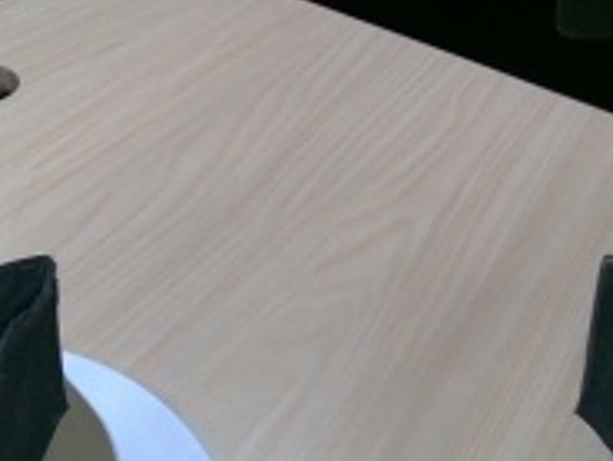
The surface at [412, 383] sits 12.5 inches from the camera.
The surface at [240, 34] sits 21.0 inches from the camera.
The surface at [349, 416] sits 11.8 inches from the camera.
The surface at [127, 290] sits 13.2 inches from the camera.
